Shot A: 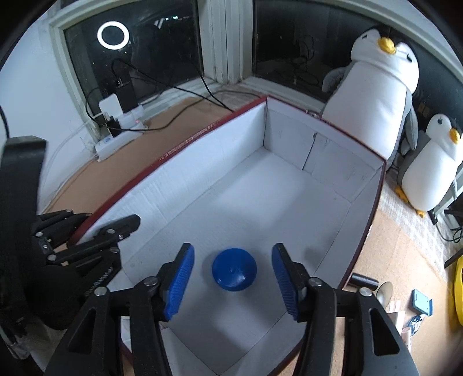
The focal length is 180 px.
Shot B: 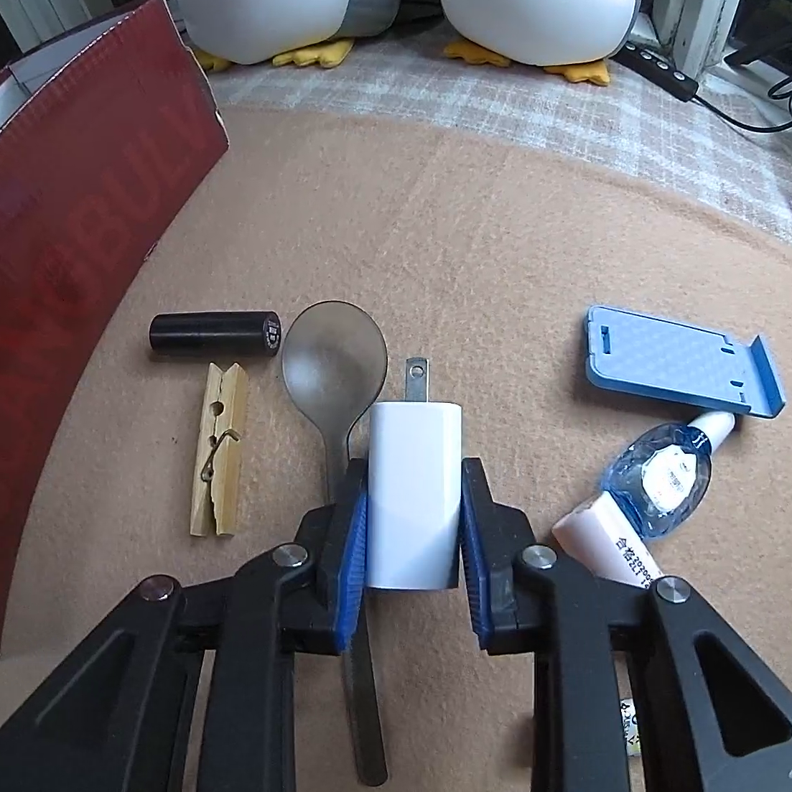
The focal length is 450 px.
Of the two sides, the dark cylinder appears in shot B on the left.
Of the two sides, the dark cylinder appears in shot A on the right.
